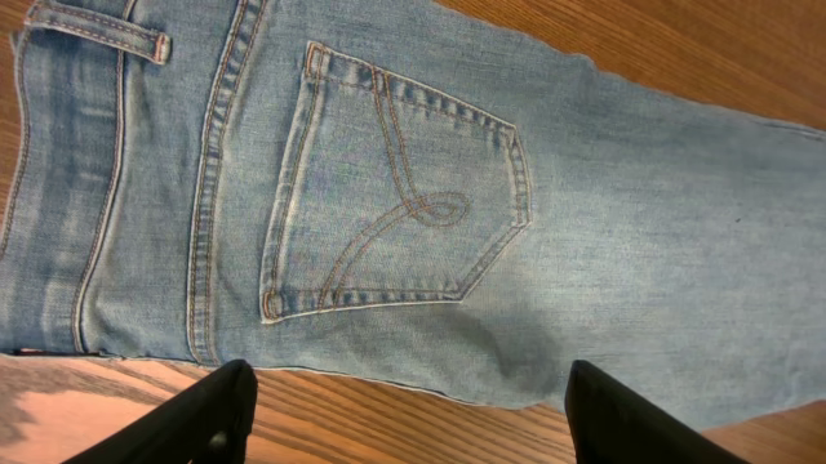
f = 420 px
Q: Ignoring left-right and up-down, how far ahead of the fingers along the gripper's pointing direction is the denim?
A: about 159 mm
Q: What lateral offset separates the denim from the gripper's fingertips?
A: left 39 mm
